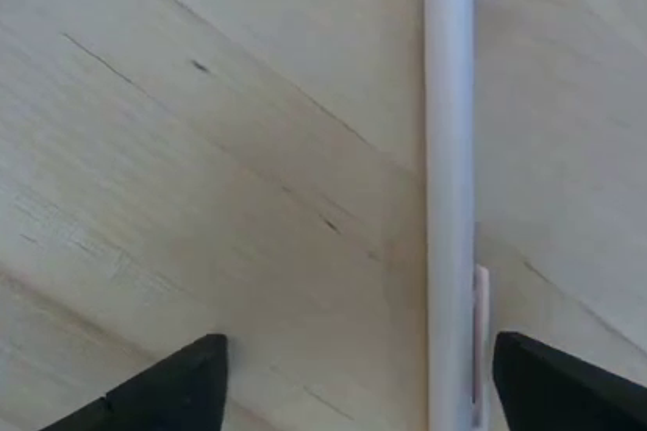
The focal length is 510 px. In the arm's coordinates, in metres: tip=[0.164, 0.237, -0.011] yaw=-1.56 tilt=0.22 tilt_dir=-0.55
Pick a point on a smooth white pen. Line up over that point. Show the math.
Smooth white pen: at (457, 319)
Going straight down, the gripper lands at: (357, 358)
Gap right in the picture ≈ 0.020 m
Gap up in the picture ≈ 0.010 m
Picture right, in the arm's axes = (cos(yaw), sin(yaw)) = (cos(-1.56), sin(-1.56)) = (0.011, -1.000)
Picture up, in the arm's axes = (-sin(yaw), cos(yaw)) = (1.000, 0.011)
Move = gap right × picture right + gap up × picture up = 0.020 × (0.011, -1.000) + 0.010 × (1.000, 0.011) = (0.010, -0.020) m
Goal = tip + move = (0.164, 0.237) + (0.010, -0.020) = (0.174, 0.217) m
Distance to move = √(0.010² + (-0.020)²) = 0.022 m
Already lined up (within 0.02 m)? 0.022 ≥ 0.02, so no
